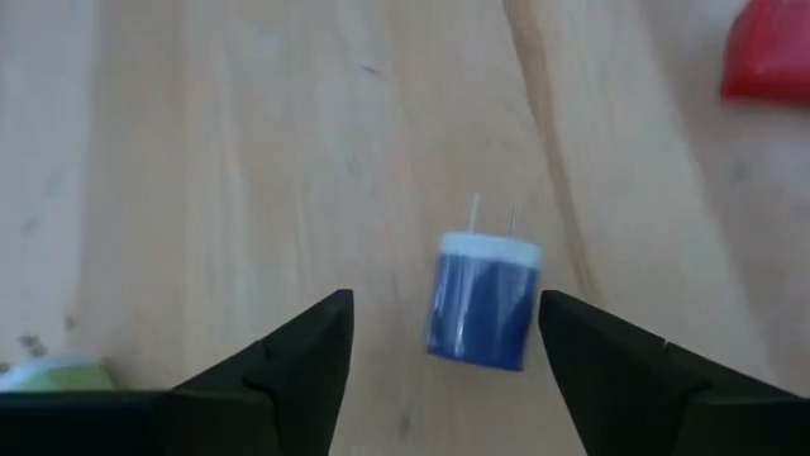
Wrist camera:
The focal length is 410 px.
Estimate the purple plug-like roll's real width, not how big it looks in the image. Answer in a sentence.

It measures about 2.8 centimetres.

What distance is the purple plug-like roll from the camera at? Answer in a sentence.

I'd say 10.8 centimetres.

